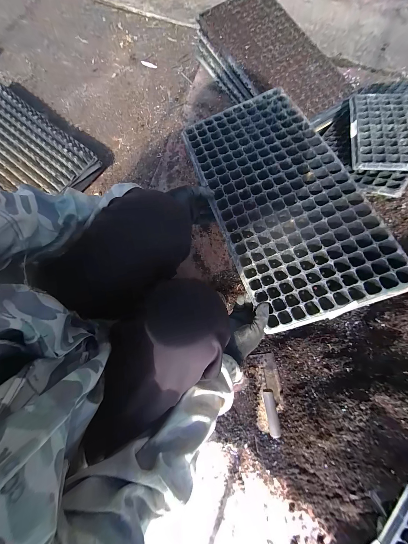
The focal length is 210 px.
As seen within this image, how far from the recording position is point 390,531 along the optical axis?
1.224 ft

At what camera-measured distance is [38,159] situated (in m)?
0.666

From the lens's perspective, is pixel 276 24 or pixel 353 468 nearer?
pixel 353 468

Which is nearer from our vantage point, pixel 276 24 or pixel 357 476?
pixel 357 476

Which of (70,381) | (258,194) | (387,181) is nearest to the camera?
(70,381)

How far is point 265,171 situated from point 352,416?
1.912 feet

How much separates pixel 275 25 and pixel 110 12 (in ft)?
2.525

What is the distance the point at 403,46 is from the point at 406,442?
1402 mm

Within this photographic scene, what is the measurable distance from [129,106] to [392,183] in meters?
0.927

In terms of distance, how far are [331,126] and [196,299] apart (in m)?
0.776

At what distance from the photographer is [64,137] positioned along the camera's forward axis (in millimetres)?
675

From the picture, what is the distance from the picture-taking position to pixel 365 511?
55.3cm

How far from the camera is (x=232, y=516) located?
584 millimetres

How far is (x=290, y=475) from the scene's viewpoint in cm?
59.4

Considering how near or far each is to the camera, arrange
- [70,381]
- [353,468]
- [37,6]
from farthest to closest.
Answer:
[37,6], [353,468], [70,381]

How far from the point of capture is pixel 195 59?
2.570 ft

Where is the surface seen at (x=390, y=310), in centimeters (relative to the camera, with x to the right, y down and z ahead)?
(47.5, 9.1, 51.4)

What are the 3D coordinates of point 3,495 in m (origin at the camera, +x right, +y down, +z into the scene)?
(-0.112, 0.124, 0.133)

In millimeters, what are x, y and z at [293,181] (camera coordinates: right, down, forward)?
(186, -190, 403)

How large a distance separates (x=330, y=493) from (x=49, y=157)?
1.269m

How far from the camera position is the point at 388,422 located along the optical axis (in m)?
0.449

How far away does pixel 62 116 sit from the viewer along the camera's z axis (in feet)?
2.562

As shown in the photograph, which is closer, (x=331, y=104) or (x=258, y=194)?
(x=258, y=194)
